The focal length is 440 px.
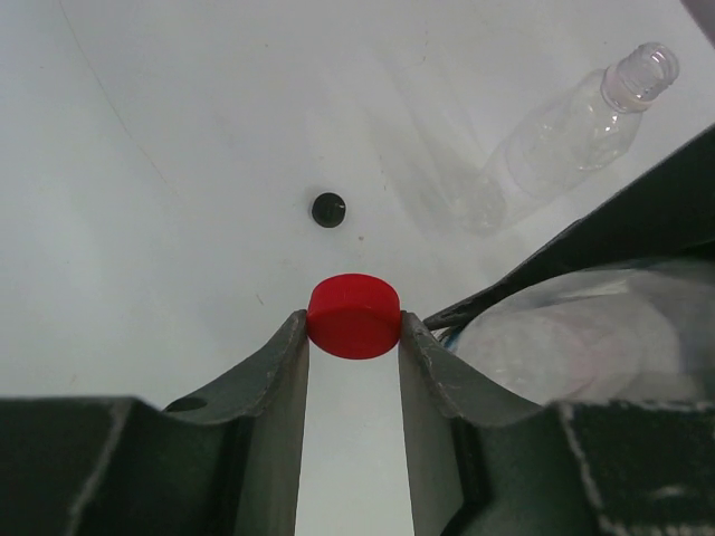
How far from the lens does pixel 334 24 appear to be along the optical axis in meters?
0.45

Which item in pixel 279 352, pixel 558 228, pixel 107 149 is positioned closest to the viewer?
pixel 279 352

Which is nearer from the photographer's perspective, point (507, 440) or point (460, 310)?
point (507, 440)

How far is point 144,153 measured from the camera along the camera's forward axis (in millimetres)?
382

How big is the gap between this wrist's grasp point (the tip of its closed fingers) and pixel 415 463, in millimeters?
55

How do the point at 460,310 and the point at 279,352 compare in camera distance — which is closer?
the point at 279,352

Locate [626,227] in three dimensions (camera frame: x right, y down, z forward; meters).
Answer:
(0.067, -0.011, 0.110)

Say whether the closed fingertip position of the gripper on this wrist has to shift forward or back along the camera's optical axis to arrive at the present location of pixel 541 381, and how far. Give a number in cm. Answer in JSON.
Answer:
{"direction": "back", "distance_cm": 2.5}

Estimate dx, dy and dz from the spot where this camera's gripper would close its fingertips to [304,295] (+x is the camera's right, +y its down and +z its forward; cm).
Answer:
(-4.7, 0.3, 22.7)

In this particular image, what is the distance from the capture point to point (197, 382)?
0.34m

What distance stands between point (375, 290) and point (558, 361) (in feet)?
0.19

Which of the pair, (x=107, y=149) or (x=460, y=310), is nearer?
(x=460, y=310)

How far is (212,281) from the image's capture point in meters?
0.36

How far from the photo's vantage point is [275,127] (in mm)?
410

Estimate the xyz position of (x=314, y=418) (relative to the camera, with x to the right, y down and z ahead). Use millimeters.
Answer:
(-38, 119, 353)

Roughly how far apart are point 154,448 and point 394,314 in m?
0.10

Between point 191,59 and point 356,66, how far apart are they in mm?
160

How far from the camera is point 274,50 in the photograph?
0.43 metres

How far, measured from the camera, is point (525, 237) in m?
0.43

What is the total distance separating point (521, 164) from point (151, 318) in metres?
0.31

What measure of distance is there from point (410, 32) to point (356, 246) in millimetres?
250

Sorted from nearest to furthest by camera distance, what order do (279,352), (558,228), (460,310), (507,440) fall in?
1. (507,440)
2. (279,352)
3. (460,310)
4. (558,228)

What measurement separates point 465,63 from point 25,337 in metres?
0.48

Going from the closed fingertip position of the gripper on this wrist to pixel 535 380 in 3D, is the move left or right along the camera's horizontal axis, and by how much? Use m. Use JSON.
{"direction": "right", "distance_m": 0.052}

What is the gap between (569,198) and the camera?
447 mm

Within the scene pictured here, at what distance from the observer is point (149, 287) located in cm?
35.6

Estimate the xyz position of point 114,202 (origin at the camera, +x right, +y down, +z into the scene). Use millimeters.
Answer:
(-209, -58, 367)
